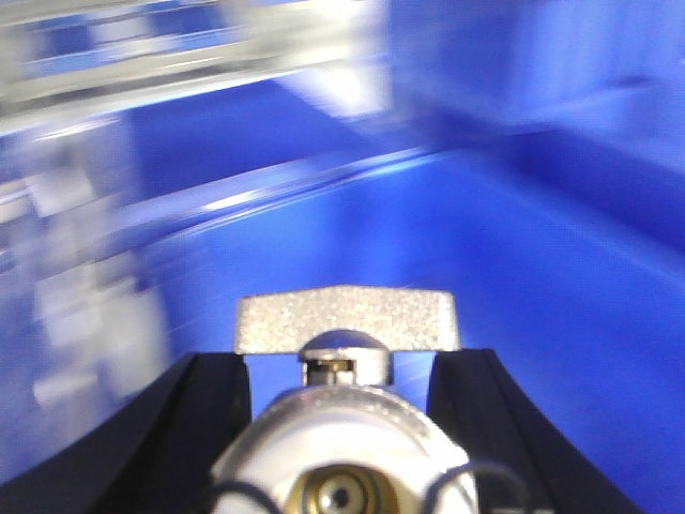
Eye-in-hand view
Please tell me the depth of the spot at [531, 387] as seen from the camera. Give it in centimetres.
=> 46.4 centimetres
What's the distance from my viewpoint to the spot at [236, 429] in centimetres?
=> 9.6 centimetres
Between the spot at [396, 406] and the spot at [531, 387], what's the distance in centimetres?
=> 42.2 centimetres
